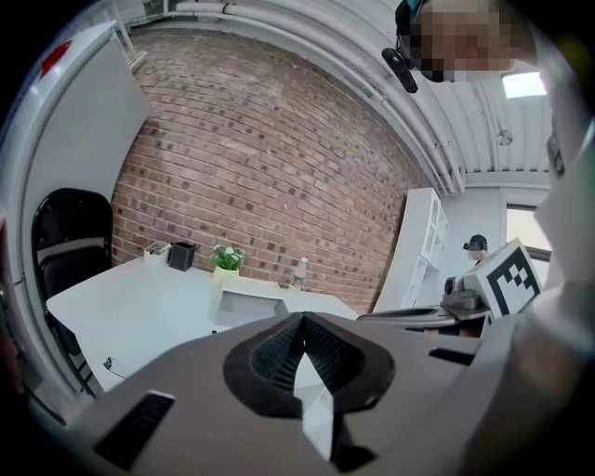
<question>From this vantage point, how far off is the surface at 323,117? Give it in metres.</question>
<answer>The camera is separated from the surface at 323,117 by 0.816 meters.</answer>
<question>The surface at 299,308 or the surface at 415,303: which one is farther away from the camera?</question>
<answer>Given the surface at 299,308 and the surface at 415,303, the farther one from the lens is the surface at 415,303.</answer>
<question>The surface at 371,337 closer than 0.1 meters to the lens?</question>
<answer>Yes.</answer>
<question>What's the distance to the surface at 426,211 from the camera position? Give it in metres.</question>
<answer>The distance between the lens and the surface at 426,211 is 1.005 meters.</answer>
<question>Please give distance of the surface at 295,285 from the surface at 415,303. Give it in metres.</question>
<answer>The surface at 295,285 and the surface at 415,303 sit about 1.331 meters from each other.</answer>
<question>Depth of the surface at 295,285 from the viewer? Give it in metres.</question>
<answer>From the lens, the surface at 295,285 is about 0.760 meters away.</answer>
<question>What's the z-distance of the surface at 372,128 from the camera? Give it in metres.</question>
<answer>From the viewpoint of this photo, the surface at 372,128 is 1.008 meters away.</answer>
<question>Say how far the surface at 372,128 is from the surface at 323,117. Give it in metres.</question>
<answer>From the surface at 372,128 to the surface at 323,117 it is 0.557 meters.</answer>
